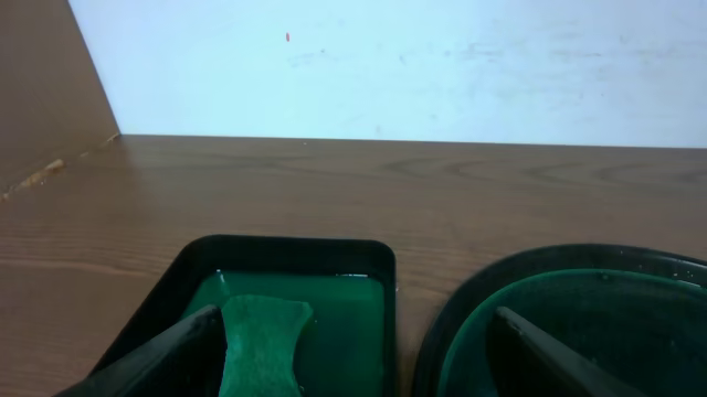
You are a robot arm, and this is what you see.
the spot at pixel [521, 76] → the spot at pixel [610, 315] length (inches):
14.5
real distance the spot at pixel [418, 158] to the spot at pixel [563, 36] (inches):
10.2
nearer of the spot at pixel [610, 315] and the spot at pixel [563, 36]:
spot at pixel [610, 315]
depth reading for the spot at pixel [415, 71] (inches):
21.3
